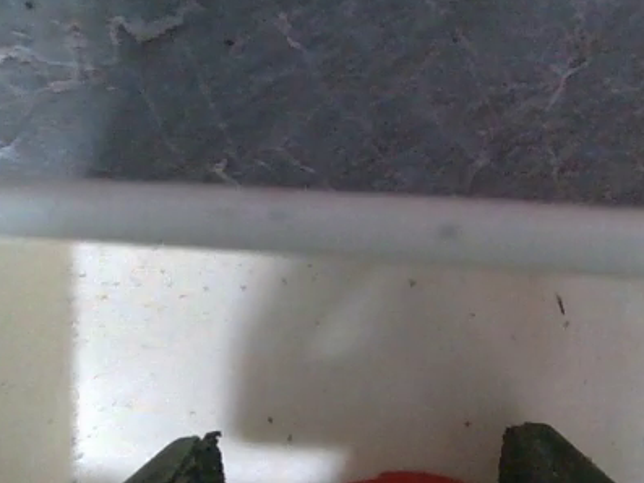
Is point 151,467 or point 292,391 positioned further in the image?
point 292,391

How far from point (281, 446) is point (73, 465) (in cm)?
3.7

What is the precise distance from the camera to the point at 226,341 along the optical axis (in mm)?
105

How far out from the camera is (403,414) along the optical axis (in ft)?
0.330

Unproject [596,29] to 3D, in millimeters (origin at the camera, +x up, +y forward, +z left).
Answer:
(31, 92, -41)

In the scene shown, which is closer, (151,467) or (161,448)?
(151,467)

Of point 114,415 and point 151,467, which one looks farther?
point 114,415

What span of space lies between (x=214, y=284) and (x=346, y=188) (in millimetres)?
27

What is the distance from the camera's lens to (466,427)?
0.099 metres

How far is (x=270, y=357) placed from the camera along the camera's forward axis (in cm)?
10.4

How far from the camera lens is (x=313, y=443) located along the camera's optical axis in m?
0.103

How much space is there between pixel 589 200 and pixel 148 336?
7.5 centimetres

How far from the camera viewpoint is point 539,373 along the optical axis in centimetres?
9.7

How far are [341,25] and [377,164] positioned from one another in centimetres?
2.2

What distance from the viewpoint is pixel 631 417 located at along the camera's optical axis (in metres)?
0.097

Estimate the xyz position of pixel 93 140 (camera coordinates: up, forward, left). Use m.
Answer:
(0.017, 0.109, 0.039)

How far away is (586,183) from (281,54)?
0.052 meters

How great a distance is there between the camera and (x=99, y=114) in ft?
0.354

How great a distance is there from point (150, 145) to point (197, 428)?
49 millimetres

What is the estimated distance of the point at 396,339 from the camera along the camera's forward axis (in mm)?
100

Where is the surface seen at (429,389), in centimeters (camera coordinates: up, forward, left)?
(-2.4, 9.9, -1.7)
